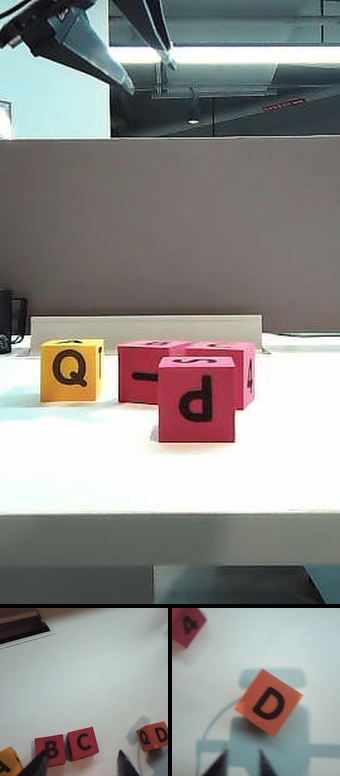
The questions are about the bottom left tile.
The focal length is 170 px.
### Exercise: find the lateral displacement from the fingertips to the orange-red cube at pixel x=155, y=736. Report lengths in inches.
Right by 5 in.

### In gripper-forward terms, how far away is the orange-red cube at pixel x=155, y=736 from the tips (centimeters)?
Approximately 21 cm.

